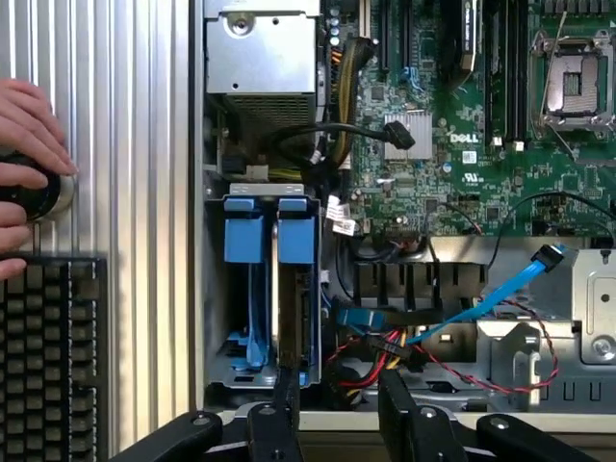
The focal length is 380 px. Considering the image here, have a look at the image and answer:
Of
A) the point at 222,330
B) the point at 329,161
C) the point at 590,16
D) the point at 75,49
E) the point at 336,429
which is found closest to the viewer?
the point at 336,429

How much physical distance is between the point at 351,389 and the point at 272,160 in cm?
21.8

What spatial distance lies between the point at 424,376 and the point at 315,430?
0.104 meters

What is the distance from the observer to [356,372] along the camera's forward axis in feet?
0.868

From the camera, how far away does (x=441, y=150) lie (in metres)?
0.362

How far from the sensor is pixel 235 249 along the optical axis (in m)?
0.229

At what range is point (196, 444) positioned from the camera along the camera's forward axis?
0.086m

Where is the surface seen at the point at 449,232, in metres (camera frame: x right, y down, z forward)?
(0.137, -0.003, 0.363)

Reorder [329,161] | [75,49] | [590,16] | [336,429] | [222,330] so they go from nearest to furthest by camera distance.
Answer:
1. [336,429]
2. [222,330]
3. [329,161]
4. [590,16]
5. [75,49]

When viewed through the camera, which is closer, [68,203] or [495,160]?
[495,160]

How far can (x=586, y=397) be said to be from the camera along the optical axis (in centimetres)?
28.1

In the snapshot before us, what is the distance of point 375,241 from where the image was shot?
0.367 metres

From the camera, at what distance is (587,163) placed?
1.177 feet

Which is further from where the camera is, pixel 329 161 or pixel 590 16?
pixel 590 16

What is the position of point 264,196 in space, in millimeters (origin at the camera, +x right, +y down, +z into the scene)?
(-26, -24, 232)

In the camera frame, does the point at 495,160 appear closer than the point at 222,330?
No

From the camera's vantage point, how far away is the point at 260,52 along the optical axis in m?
0.217

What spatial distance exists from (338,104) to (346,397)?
8.11 inches

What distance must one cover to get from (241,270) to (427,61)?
267 millimetres

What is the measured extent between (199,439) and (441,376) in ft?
0.784

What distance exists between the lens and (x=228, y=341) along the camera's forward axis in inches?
10.37

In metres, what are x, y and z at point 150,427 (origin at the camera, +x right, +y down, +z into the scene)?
(-0.165, 0.203, 0.395)

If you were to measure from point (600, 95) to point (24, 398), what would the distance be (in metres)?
0.625
